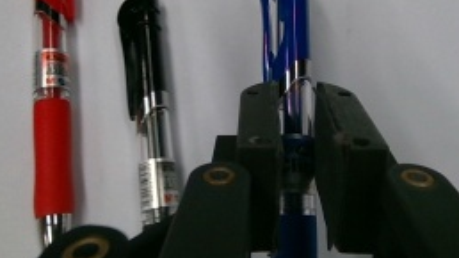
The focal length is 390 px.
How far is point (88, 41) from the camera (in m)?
0.152
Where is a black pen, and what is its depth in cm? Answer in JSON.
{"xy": [143, 50], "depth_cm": 14.0}
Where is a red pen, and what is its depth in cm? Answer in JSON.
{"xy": [52, 6], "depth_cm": 14.7}
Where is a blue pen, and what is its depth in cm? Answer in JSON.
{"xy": [285, 6], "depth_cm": 10.5}
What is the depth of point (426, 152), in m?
0.135
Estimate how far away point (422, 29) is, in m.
0.154
